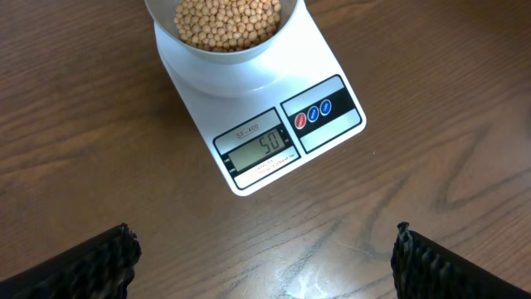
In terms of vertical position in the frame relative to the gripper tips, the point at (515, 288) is further down.
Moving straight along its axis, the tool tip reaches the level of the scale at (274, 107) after 17.9 cm.
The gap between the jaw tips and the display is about 16.6 cm.
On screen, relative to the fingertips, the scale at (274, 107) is higher.
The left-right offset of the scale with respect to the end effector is 0.6 cm right.
